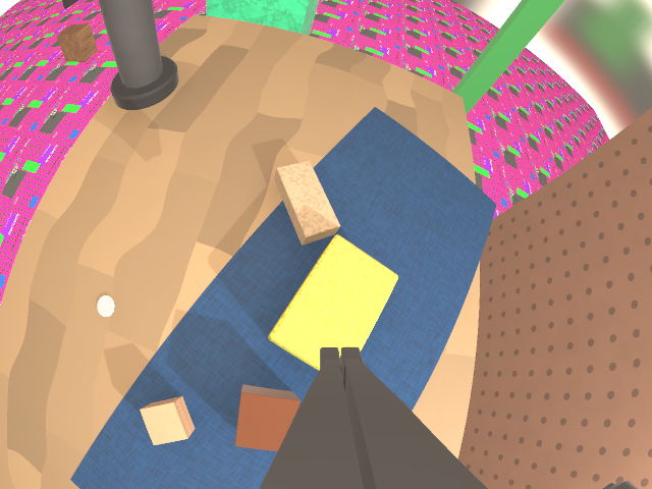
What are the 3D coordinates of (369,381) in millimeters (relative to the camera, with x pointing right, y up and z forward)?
(15, -49, 94)

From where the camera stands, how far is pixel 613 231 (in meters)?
0.35

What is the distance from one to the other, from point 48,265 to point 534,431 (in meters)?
0.80

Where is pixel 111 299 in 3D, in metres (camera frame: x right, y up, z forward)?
(-0.182, -0.046, 0.195)

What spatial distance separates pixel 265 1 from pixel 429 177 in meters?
1.33

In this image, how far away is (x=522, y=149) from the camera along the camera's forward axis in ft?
5.25

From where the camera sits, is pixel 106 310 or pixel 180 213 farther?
pixel 180 213

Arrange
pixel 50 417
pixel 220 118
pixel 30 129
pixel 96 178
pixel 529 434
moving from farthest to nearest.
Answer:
pixel 30 129, pixel 529 434, pixel 220 118, pixel 96 178, pixel 50 417

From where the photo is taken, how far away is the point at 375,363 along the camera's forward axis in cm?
23.6

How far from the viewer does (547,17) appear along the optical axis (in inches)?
30.48

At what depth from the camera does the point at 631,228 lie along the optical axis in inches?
12.20

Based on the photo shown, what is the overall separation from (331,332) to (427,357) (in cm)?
11.6

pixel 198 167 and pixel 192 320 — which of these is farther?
pixel 198 167

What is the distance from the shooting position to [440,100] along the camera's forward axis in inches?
15.79

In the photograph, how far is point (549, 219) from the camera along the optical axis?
1.749ft

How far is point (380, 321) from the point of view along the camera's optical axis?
0.25 metres

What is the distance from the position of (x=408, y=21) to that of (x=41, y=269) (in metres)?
2.76

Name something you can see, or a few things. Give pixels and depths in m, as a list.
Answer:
- sponge (334,304): 0.204 m
- box (306,202): 0.249 m
- coin (106,306): 0.191 m
- cube (265,417): 0.165 m
